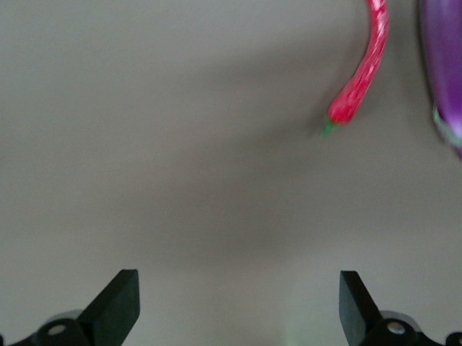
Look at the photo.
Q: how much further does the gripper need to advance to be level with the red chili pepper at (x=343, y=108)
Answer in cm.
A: Estimated 21.8 centimeters.
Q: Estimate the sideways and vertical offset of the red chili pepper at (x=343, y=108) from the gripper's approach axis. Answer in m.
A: Move the gripper 0.100 meters to the right and 0.089 meters up.
